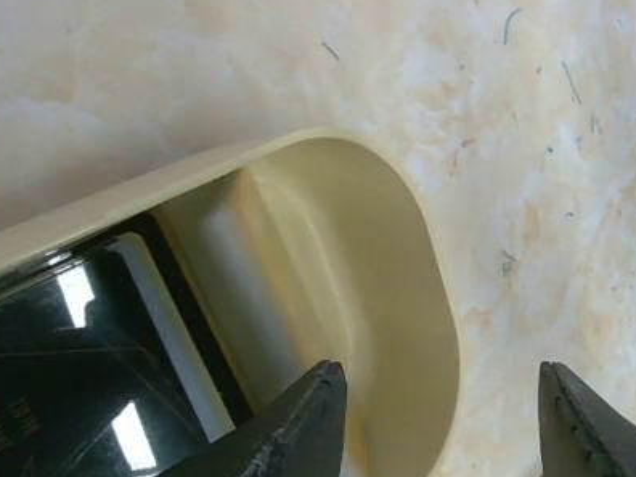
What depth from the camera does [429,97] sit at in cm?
25.3

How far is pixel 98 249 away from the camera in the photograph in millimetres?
160

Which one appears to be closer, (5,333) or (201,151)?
(5,333)

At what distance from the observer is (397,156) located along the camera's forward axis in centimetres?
24.2

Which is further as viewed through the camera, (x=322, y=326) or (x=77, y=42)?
(x=322, y=326)

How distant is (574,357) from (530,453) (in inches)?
2.17

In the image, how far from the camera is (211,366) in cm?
17.7

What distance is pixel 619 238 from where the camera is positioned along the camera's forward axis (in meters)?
0.353

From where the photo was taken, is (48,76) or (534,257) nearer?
(48,76)

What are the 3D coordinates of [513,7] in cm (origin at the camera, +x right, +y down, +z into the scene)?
(8.3, -9.8, 29.0)

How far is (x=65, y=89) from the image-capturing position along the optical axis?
172mm

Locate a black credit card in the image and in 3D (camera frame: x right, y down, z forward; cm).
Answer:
(7, 403), at (-6.0, 3.3, 14.6)

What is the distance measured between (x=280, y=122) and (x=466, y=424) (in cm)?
13.8

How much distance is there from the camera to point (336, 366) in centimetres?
14.1

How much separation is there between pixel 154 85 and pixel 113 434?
8.5cm

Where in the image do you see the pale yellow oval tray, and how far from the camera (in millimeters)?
(423, 291), 200 millimeters

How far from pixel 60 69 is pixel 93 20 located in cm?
1.5

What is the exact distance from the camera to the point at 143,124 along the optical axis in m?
0.183

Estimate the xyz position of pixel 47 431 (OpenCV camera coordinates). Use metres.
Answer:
(-0.054, 0.040, 0.151)
